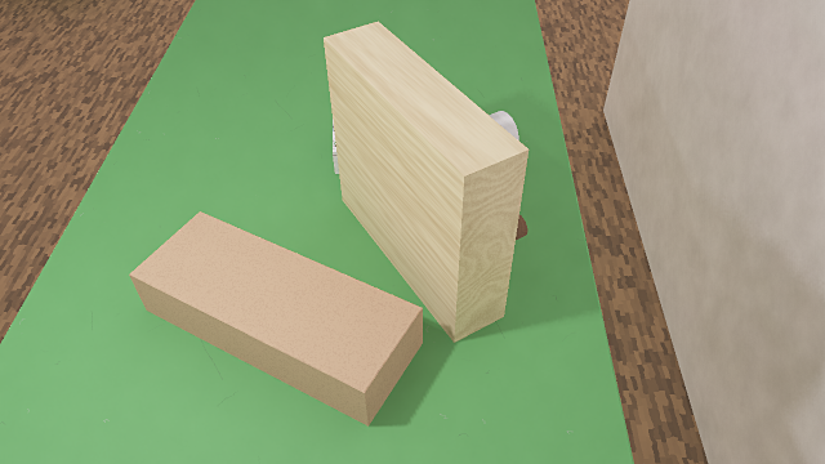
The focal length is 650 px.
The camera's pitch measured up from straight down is 44°.
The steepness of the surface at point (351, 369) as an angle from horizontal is 0°.
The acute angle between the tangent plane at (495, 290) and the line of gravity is 0°.
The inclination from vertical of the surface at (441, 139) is 90°.
